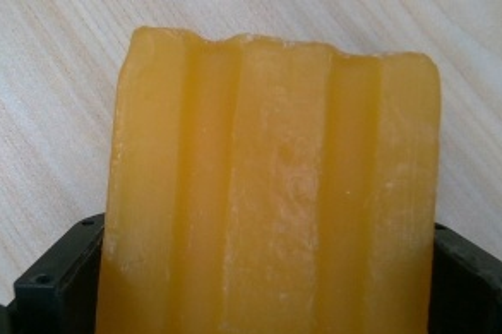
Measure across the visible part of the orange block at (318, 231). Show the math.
True size: about 6.3 cm
Edges: (106, 217), (433, 239)
Apparent size = sqrt((433 - 106)^2 + (239 - 217)^2) = 328 px
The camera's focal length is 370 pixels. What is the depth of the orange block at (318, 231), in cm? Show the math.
Distance from the camera = focal length * true size / apparent size = 370 * 6.3 / 328 = 7.1 cm
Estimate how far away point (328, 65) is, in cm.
7.2
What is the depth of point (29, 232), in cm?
10.6
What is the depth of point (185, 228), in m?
0.071
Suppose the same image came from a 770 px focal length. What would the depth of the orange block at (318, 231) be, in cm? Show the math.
Distance from the camera = focal length * true size / apparent size = 770 * 6.3 / 328 = 14.8 cm
